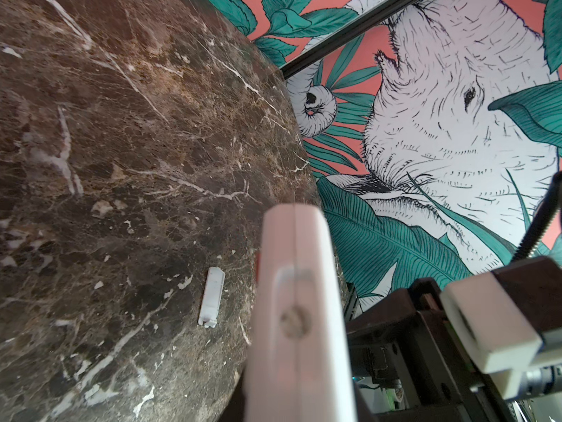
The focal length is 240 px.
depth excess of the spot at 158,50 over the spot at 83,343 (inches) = 5
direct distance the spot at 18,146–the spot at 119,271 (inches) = 4
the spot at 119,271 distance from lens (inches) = 8
